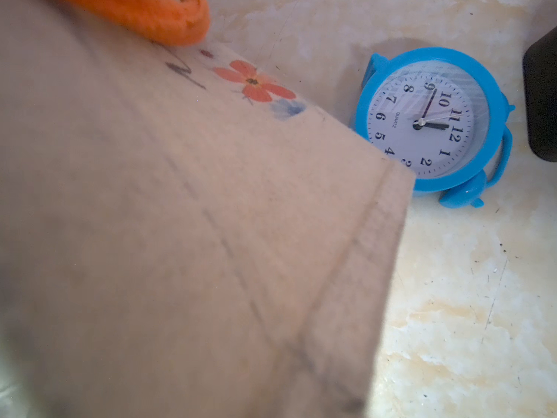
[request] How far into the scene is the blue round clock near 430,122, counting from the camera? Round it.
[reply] Roughly 0.21 m.
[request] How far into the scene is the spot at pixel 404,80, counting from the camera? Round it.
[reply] Roughly 0.21 m.
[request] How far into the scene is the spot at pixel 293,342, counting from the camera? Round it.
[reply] Roughly 0.10 m.
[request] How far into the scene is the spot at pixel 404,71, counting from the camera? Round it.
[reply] Roughly 0.20 m.
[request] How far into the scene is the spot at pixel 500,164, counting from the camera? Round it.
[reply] Roughly 0.22 m.
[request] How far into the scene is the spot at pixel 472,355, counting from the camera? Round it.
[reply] Roughly 0.22 m.
